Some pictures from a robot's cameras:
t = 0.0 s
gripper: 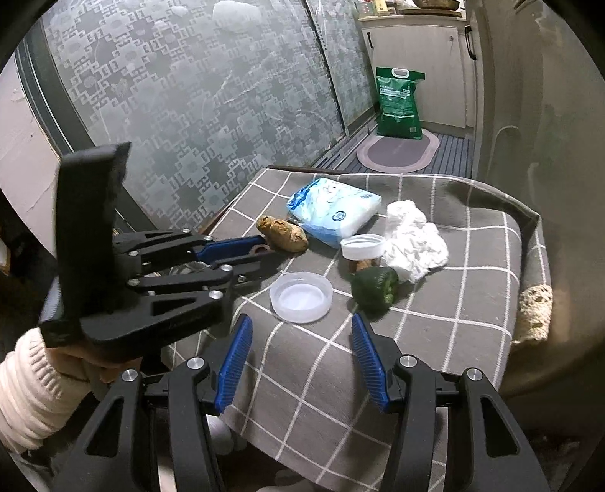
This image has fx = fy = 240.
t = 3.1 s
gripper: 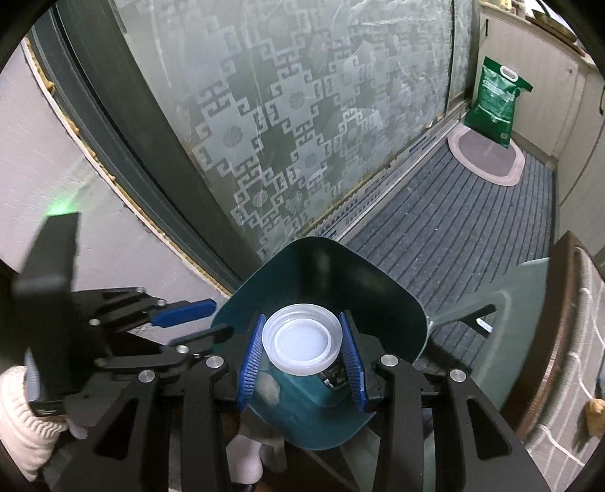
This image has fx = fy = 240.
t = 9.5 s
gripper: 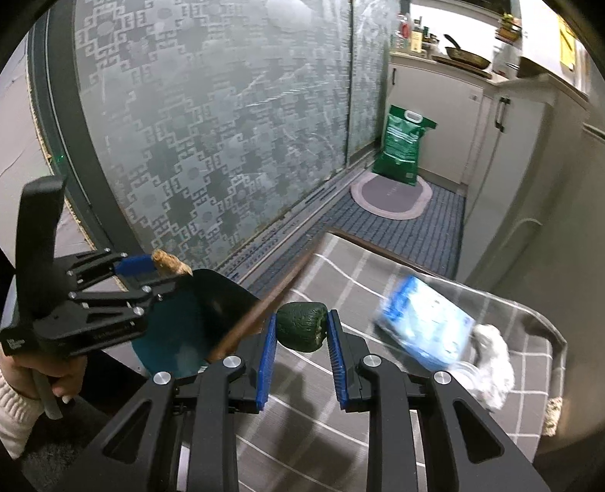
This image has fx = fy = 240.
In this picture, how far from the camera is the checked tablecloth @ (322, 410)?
4.7 inches.
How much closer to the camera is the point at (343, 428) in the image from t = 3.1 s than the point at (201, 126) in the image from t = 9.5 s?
7.0 inches.
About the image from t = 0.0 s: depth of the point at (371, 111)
49.4 inches.
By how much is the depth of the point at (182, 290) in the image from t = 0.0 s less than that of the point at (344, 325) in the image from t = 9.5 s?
2.1 inches.
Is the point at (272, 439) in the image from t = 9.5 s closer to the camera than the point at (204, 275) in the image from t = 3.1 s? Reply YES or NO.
YES.
